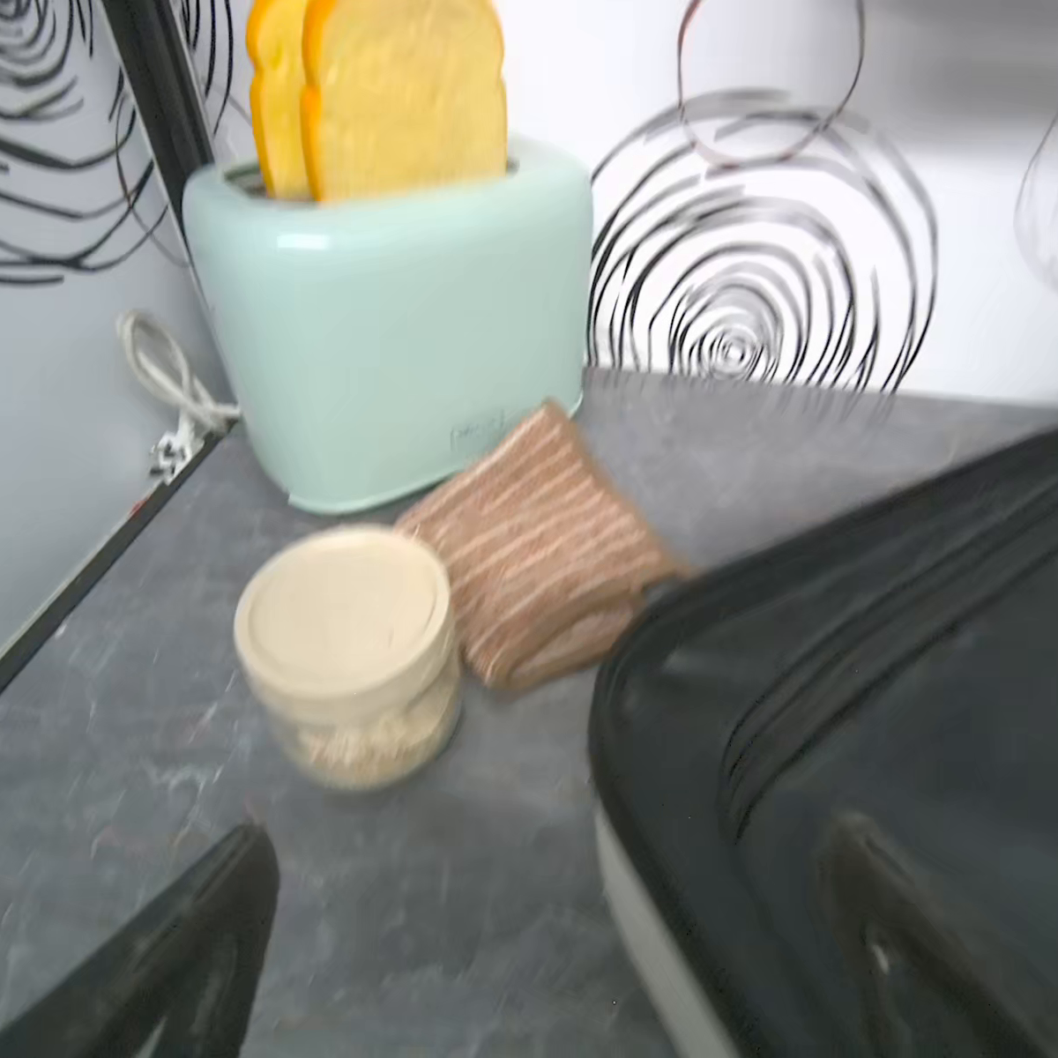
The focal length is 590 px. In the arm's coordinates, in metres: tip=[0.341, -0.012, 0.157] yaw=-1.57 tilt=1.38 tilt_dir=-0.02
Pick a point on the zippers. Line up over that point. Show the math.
Zippers: pixel (604, 733)
Spot straight below the gripper: below the picture
Offset right in the picture: about 0.021 m
Offset up in the picture: about 0.057 m
Picture right, in the arm's axes = (cos(yaw), sin(yaw)) = (cos(-1.57), sin(-1.57)) = (0.001, -1.000)
Picture up, in the arm's axes = (-sin(yaw), cos(yaw)) = (1.000, 0.001)
Move = offset right * picture right + offset up * picture up = 0.021 * (0.001, -1.000) + 0.057 * (1.000, 0.001) = (0.057, -0.021) m
Target = tip + move = (0.341, -0.012) + (0.057, -0.021) = (0.398, -0.033) m
Distance to move = sqrt(0.057^2 + (-0.021)^2) = 0.061 m
Lined up before the move (within 0.02 m)? 0.061 >= 0.02, so no
